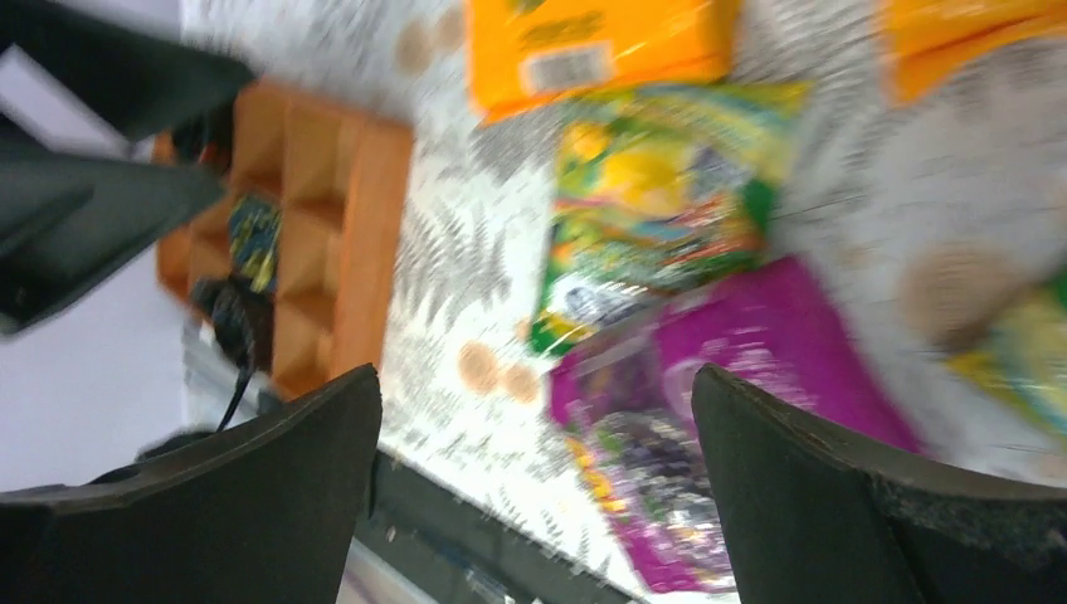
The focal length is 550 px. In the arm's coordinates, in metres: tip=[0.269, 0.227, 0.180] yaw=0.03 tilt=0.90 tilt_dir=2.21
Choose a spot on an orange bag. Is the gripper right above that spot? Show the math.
Orange bag: pixel (554, 47)
Where the gripper would land: (677, 317)
Error right in the image ≈ -0.070 m
Error up in the image ≈ 0.121 m
Image right, in the arm's axes = (cos(yaw), sin(yaw)) = (cos(0.03), sin(0.03)) = (1.000, 0.030)
Image up, in the arm's axes = (-sin(yaw), cos(yaw)) = (-0.030, 1.000)
Move = error right × image right + error up × image up = -0.070 × (1.000, 0.030) + 0.121 × (-0.030, 1.000) = (-0.074, 0.119) m
Target = tip + move = (0.269, 0.227) + (-0.074, 0.119) = (0.195, 0.346) m
Distance to move = √((-0.074)² + 0.119²) = 0.140 m
Lined up (within 0.02 m)? 0.140 ≥ 0.02, so no
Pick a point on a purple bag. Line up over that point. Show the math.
Purple bag: pixel (754, 324)
Where the gripper would land: (677, 317)
Error right in the image ≈ 0.032 m
Error up in the image ≈ 0.001 m
Image right, in the arm's axes = (cos(yaw), sin(yaw)) = (cos(0.03), sin(0.03)) = (1.000, 0.030)
Image up, in the arm's axes = (-sin(yaw), cos(yaw)) = (-0.030, 1.000)
Move = error right × image right + error up × image up = 0.032 × (1.000, 0.030) + 0.001 × (-0.030, 1.000) = (0.032, 0.002) m
Target = tip + move = (0.269, 0.227) + (0.032, 0.002) = (0.301, 0.229) m
Distance to move = √(0.032² + 0.002²) = 0.032 m
Already lined up (within 0.02 m)? 0.032 ≥ 0.02, so no
